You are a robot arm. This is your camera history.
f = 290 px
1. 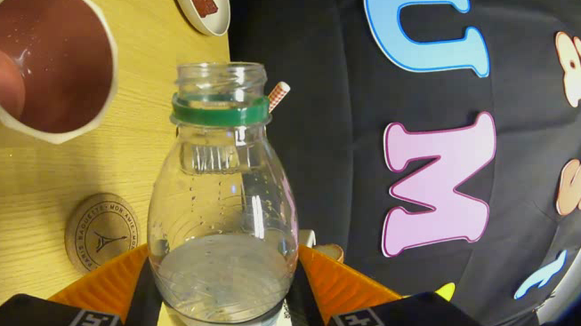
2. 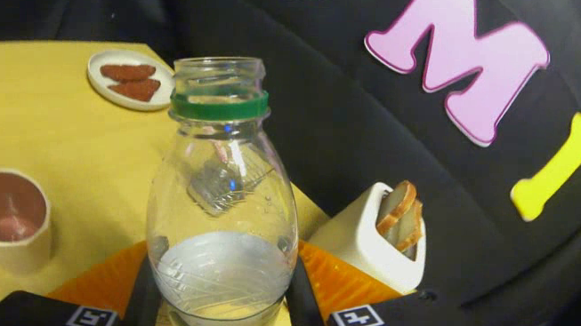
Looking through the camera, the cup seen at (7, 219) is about 180mm away.
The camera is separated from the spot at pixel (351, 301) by 95mm.
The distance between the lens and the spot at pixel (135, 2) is 654mm.
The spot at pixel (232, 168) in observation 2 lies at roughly 91mm from the camera.
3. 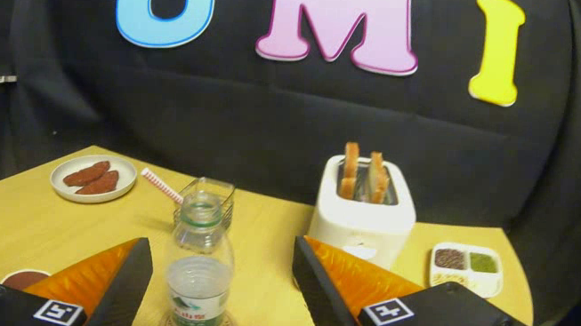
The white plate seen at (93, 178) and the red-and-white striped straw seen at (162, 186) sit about 298mm from each other.
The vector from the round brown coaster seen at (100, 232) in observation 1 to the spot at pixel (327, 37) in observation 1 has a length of 592mm.
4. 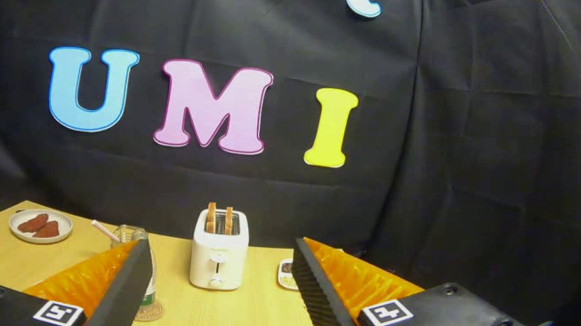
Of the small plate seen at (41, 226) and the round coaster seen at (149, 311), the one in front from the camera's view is the round coaster.
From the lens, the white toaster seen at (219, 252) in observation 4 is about 576mm away.
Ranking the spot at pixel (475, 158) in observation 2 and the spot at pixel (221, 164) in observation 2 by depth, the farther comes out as the spot at pixel (475, 158) in observation 2.
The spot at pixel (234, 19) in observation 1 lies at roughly 609mm from the camera.
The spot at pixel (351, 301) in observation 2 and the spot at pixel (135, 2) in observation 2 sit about 953mm from each other.
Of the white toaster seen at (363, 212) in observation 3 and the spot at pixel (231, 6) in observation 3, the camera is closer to the white toaster seen at (363, 212) in observation 3.
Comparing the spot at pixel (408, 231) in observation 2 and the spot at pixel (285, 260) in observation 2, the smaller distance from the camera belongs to the spot at pixel (285, 260) in observation 2.
